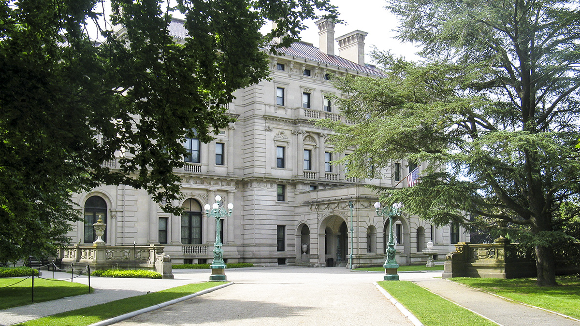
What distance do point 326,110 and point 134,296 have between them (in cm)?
3482

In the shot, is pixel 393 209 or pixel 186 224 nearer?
pixel 393 209

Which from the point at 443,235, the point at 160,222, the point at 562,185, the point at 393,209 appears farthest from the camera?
the point at 443,235

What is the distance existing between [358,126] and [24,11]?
18.1m

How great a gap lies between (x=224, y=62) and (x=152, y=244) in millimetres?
26207

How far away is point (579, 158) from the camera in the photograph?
67.2 ft

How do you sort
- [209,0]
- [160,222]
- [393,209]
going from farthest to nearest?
1. [160,222]
2. [393,209]
3. [209,0]

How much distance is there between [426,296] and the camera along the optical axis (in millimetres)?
18219

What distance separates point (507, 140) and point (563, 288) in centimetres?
625

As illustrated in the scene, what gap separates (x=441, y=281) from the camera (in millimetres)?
26062

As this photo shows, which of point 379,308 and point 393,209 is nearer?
point 379,308

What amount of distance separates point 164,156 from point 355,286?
13.0m

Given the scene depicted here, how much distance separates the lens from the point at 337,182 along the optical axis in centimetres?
5022

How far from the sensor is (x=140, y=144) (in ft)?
40.9

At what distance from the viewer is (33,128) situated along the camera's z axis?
10867mm

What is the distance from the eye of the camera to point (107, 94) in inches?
454

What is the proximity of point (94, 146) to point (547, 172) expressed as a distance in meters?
17.0

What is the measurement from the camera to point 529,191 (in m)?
23.5

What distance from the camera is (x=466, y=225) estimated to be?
23.5m

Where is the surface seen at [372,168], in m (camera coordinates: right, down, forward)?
(3.76, 0.24, 26.62)

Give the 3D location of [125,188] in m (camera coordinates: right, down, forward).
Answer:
(-11.60, 1.81, 41.22)

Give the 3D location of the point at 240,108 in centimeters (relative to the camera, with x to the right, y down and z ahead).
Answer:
(-405, -442, 4762)

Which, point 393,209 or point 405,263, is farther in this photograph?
point 405,263
